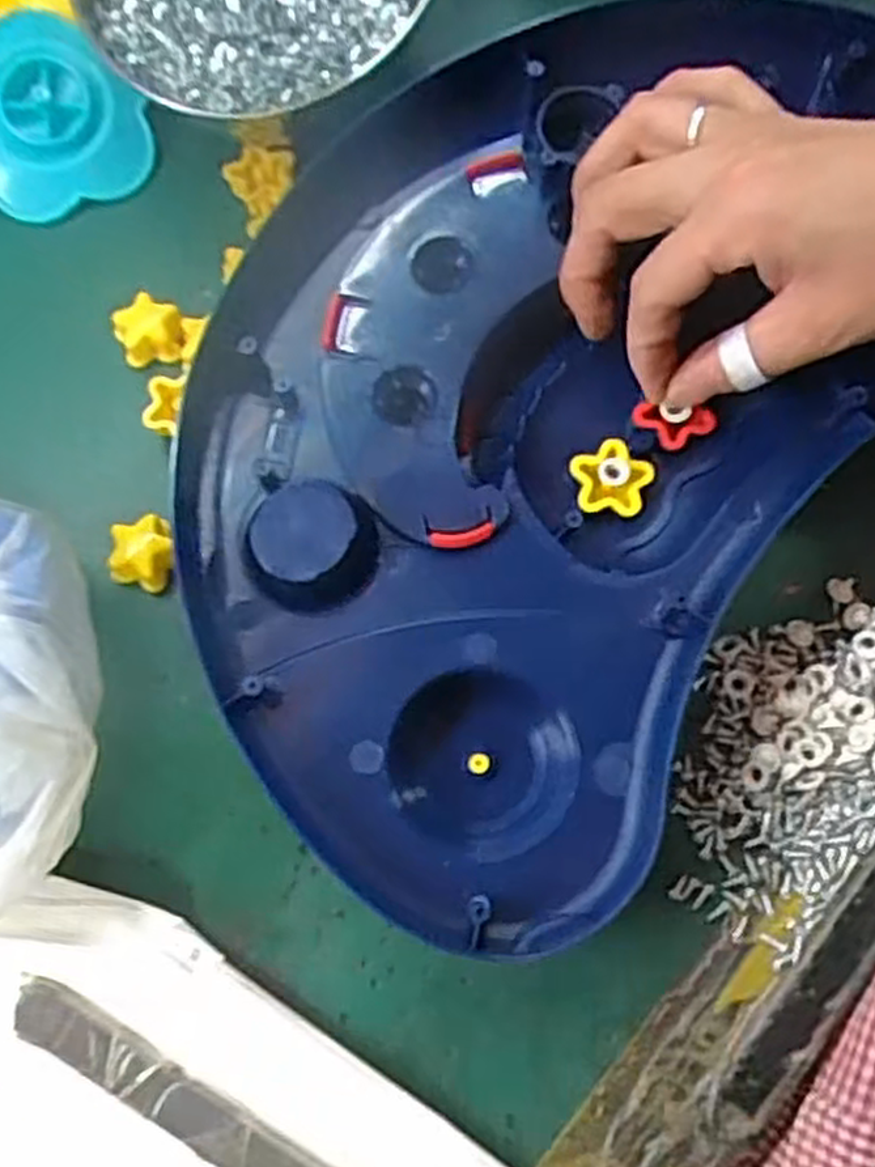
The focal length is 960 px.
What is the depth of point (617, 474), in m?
0.318
